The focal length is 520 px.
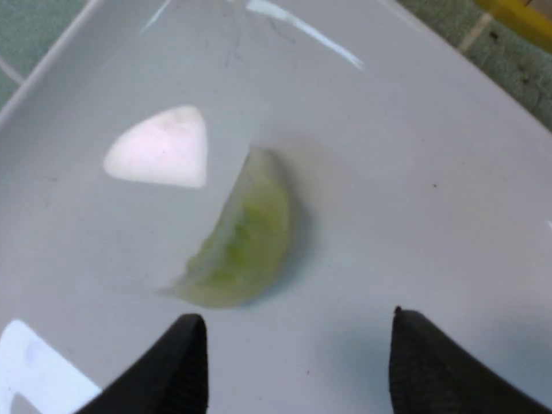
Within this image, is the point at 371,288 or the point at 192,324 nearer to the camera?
the point at 192,324

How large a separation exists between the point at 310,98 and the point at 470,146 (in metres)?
0.050

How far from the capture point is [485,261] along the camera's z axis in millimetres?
159

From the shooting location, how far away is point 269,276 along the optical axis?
0.553ft

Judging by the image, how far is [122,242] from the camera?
0.176m

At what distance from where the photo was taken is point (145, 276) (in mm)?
176

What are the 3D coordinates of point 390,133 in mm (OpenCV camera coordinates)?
(35, -23, 161)

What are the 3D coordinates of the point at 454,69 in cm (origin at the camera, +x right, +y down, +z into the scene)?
(5.3, -4.1, 15.7)

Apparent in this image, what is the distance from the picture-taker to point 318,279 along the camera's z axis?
168mm

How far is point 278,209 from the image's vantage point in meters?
0.166

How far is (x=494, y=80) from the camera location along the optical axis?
15.8 cm

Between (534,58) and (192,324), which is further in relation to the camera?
(534,58)

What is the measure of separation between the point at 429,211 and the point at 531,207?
0.028 meters

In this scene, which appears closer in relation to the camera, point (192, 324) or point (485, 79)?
point (192, 324)

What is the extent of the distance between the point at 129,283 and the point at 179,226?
0.027 metres

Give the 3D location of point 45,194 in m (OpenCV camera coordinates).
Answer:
(-0.079, -0.004, 0.179)

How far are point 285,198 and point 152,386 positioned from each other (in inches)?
3.83

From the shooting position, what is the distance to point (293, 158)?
0.544ft

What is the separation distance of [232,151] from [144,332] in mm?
69

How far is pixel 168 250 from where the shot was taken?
17.4cm

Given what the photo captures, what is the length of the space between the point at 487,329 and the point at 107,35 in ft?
0.494
